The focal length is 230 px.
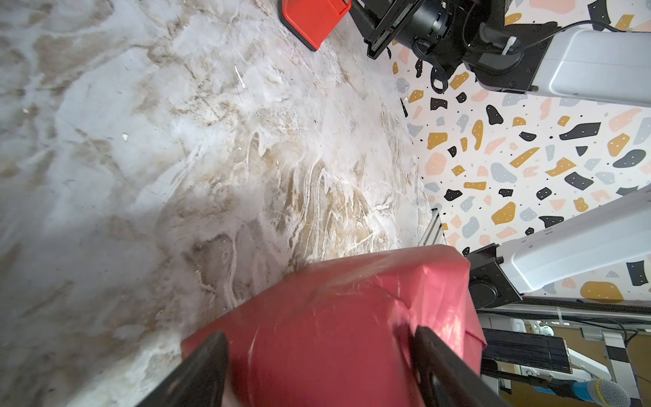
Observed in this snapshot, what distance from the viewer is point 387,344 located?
8.2 cm

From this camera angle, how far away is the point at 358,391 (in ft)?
0.25

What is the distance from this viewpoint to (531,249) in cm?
29.9

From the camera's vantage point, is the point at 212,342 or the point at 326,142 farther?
the point at 326,142

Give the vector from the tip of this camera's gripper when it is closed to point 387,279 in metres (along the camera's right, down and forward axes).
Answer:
(0.031, -0.024, 0.009)

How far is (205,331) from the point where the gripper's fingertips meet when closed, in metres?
0.09

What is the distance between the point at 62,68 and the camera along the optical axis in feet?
0.39

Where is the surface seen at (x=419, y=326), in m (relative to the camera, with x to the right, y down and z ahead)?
(0.039, 0.041, 0.090)

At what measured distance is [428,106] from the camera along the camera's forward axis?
0.61 metres

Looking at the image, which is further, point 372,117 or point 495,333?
point 495,333

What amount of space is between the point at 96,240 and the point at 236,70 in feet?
0.54

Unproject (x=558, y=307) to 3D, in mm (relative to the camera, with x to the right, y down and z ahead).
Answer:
(604, 216, 574)

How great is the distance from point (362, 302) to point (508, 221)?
691 mm

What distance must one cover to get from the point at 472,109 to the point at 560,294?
50.1 centimetres

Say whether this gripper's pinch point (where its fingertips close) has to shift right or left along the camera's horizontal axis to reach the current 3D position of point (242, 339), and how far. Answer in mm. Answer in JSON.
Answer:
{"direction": "left", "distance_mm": 35}

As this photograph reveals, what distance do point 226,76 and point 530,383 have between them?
0.91 metres

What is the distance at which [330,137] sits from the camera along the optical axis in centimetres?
30.1

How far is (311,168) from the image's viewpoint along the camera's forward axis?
10.29 inches

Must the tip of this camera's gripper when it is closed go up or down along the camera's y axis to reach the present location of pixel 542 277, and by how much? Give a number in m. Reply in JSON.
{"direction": "down", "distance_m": 0.025}

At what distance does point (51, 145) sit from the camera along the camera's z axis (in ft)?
0.37

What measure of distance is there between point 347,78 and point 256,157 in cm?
24.8

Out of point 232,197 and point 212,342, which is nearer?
point 212,342

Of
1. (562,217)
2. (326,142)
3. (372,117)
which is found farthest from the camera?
(562,217)

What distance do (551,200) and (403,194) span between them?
0.38 metres

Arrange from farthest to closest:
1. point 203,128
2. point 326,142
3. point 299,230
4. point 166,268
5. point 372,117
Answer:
point 372,117 > point 326,142 > point 299,230 > point 203,128 > point 166,268

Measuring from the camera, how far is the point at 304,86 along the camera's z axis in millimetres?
277

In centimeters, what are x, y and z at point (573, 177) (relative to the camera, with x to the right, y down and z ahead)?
(56.9, -8.0, 51.1)
